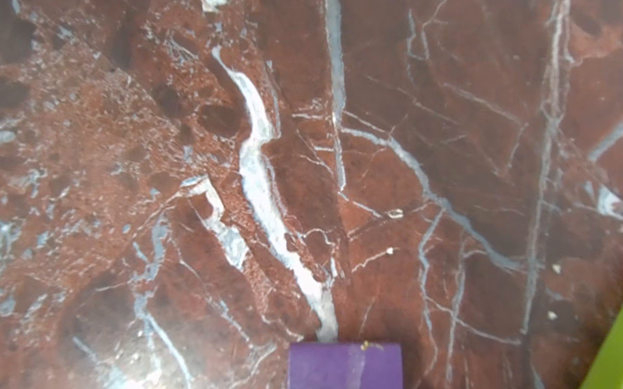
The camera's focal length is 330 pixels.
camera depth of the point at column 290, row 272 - 113 millimeters.
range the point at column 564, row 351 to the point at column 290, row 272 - 93 millimeters.
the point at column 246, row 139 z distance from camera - 132 millimeters.
